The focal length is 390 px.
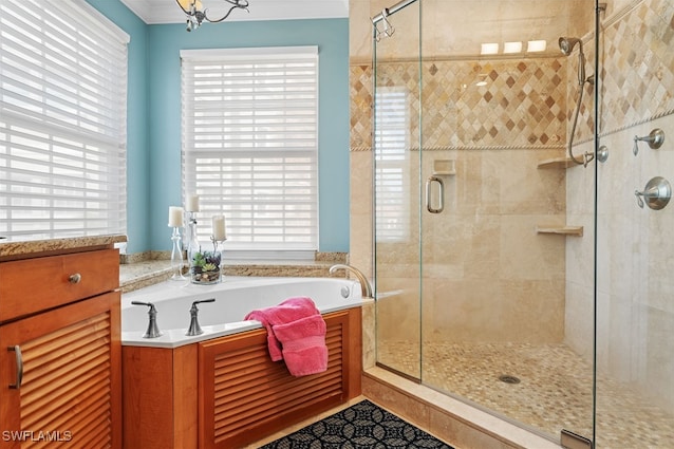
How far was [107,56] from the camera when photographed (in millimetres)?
2669

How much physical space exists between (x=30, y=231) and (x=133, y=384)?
1.22 metres

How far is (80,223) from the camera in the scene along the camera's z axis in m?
2.45

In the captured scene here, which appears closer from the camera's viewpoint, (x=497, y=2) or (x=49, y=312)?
(x=49, y=312)

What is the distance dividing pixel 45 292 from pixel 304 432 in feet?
4.08

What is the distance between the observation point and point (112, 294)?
1.38m

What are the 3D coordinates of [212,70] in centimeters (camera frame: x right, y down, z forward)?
(-99, -123, 309)

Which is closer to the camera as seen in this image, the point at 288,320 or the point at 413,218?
the point at 288,320

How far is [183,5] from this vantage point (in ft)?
5.57

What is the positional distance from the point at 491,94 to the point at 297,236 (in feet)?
5.65

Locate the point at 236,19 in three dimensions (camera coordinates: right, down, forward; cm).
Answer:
(-80, -162, 305)

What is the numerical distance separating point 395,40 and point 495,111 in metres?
0.79

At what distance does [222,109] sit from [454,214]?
1977 millimetres

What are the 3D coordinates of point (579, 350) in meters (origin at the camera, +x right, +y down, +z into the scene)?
(1.40, 0.73, 2.24)

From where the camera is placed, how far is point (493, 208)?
2.51 m

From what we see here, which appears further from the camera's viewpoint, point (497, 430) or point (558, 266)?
point (558, 266)

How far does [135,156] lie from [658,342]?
10.9ft

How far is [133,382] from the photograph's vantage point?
57.7 inches

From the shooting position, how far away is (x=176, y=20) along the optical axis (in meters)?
3.07

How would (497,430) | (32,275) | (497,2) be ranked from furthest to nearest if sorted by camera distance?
(497,2) > (497,430) > (32,275)

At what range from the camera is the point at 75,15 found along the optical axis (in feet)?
7.76

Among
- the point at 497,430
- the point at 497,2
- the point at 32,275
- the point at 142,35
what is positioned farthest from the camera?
the point at 142,35

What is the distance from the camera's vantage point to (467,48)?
8.20ft
